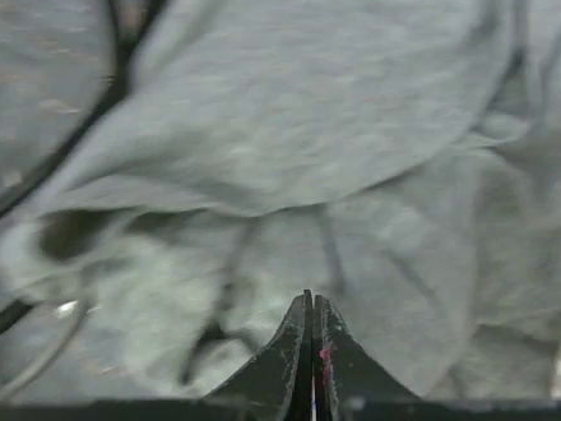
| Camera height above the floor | 21 cm |
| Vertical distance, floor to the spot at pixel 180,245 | 6 cm |
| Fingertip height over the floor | 6 cm |
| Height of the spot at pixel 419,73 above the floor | 4 cm |
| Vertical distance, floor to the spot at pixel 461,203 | 4 cm |
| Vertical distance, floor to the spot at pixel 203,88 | 5 cm |
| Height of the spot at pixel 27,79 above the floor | 0 cm |
